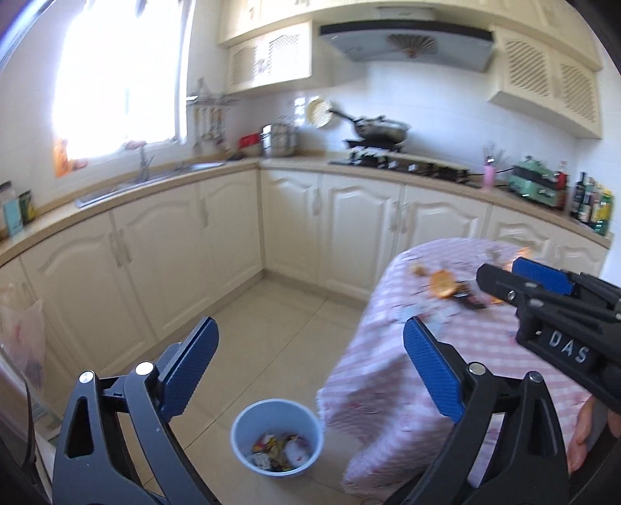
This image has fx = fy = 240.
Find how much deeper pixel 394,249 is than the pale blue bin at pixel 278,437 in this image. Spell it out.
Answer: Forty-six centimetres.
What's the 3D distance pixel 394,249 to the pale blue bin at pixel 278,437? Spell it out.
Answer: Ninety-three centimetres.
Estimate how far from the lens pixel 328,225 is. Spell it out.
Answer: One hundred twenty-one centimetres.
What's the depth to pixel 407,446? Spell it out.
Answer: Twenty-two centimetres.
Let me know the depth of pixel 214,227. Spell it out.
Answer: One hundred twelve centimetres.
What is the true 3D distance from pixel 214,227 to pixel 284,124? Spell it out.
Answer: Eighty-six centimetres.
